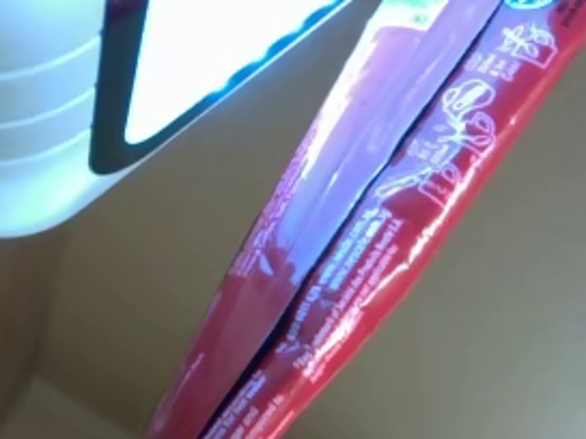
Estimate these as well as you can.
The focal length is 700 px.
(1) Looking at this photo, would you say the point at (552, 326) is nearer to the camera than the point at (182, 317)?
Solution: Yep
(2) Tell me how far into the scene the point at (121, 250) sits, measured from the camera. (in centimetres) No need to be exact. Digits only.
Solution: 52
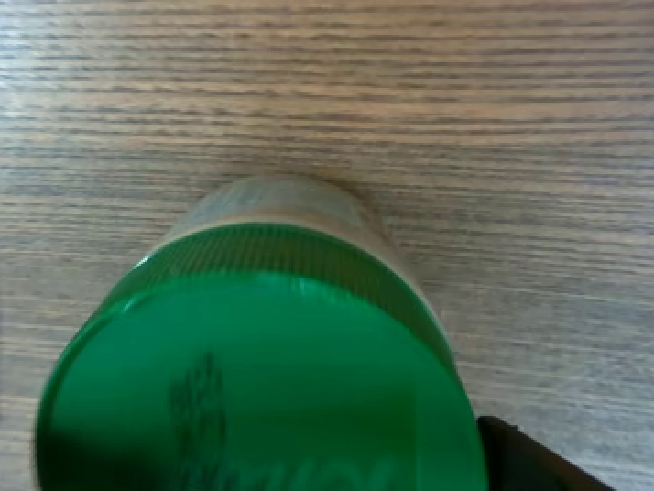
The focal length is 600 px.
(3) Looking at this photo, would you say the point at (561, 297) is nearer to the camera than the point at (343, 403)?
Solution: Nope
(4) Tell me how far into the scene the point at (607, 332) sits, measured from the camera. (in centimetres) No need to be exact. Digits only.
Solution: 17
